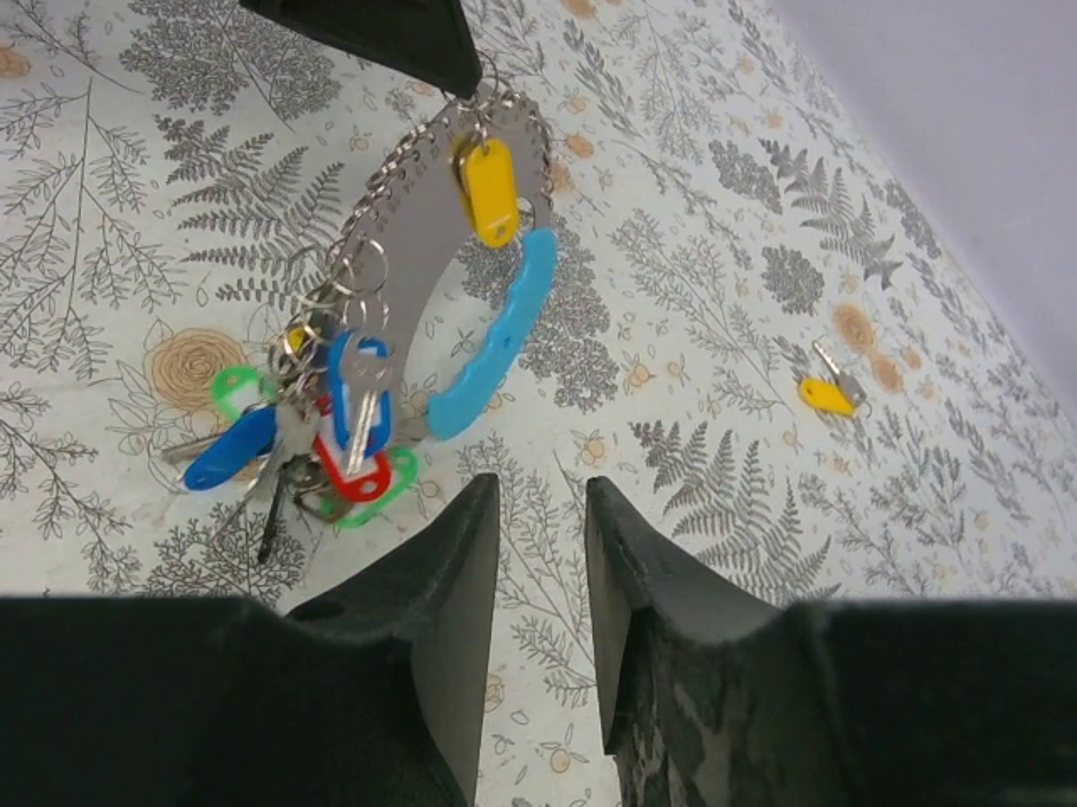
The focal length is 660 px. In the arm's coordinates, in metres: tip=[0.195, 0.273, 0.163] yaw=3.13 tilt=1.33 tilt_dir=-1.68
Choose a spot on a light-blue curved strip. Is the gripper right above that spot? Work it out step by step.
Light-blue curved strip: at (455, 411)
Spot straight below the gripper: (405, 598)
Offset right in the image ≈ 0.013 m
Offset up in the image ≈ 0.084 m
Image right, in the arm's axes = (cos(yaw), sin(yaw)) = (cos(3.13), sin(3.13)) = (-1.000, 0.012)
Image up, in the arm's axes = (-sin(yaw), cos(yaw)) = (-0.012, -1.000)
Move = offset right × image right + offset up × image up = 0.013 × (-1.000, 0.012) + 0.084 × (-0.012, -1.000) = (-0.014, -0.084) m
Goal = tip + move = (0.195, 0.273) + (-0.014, -0.084) = (0.181, 0.189) m
Length of the move = √((-0.014)² + (-0.084)²) = 0.085 m
Lined up (within 0.02 m)? 0.085 ≥ 0.02, so no
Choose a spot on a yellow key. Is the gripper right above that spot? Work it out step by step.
Yellow key: at (820, 395)
Spot straight below the gripper: (405, 598)
Offset right in the image ≈ 0.257 m
Offset up in the image ≈ 0.145 m
Image right, in the arm's axes = (cos(yaw), sin(yaw)) = (cos(3.13), sin(3.13)) = (-1.000, 0.012)
Image up, in the arm's axes = (-sin(yaw), cos(yaw)) = (-0.012, -1.000)
Move = offset right × image right + offset up × image up = 0.257 × (-1.000, 0.012) + 0.145 × (-0.012, -1.000) = (-0.259, -0.142) m
Goal = tip + move = (0.195, 0.273) + (-0.259, -0.142) = (-0.064, 0.131) m
Length of the move = √((-0.259)² + (-0.142)²) = 0.295 m
Lined up (within 0.02 m)? 0.295 ≥ 0.02, so no
